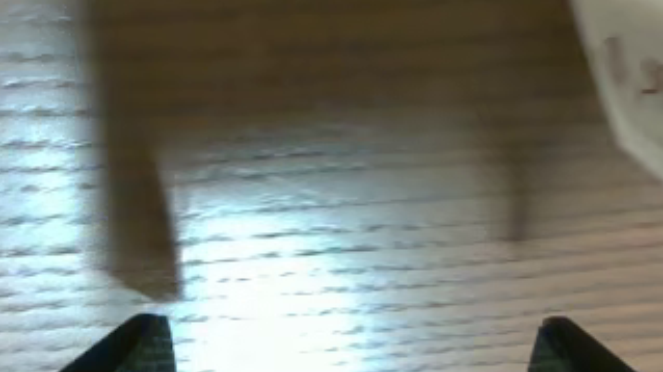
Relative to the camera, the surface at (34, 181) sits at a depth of 10 cm.
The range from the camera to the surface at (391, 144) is 10 cm.
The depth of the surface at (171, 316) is 11 cm.
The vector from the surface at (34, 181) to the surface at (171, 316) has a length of 3 cm.
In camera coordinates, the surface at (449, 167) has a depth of 10 cm.
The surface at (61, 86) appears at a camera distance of 9 cm.
